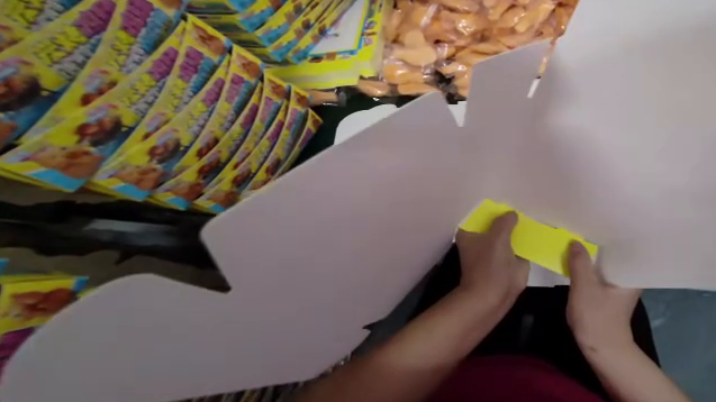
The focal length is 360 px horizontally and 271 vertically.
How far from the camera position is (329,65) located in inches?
20.53

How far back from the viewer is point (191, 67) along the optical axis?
0.346m

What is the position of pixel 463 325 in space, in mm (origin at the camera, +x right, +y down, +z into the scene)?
(87, 137, 302)

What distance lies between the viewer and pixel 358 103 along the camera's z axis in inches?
21.50

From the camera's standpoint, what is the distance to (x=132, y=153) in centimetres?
34.5

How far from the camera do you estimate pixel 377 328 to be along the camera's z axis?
0.337 m

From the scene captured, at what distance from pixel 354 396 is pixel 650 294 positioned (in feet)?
3.092

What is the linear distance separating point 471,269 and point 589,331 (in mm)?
116

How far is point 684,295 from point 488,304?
94.1 cm

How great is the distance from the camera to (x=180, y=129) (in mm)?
363

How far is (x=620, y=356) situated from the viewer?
0.833ft

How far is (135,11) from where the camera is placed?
0.296 metres

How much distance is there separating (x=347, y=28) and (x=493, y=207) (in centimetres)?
45.1

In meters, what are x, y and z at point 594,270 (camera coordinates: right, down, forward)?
(0.201, 0.085, 0.277)

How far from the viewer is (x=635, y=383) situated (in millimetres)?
246

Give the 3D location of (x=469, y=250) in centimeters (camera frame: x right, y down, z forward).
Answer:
(9.7, 6.0, 31.7)
